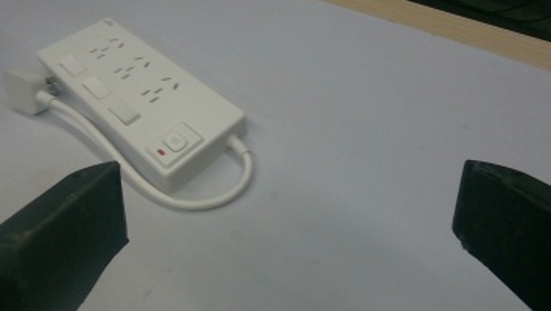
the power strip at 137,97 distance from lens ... 28.5 cm.
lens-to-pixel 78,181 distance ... 7.4 cm.
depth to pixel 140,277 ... 22.1 cm.
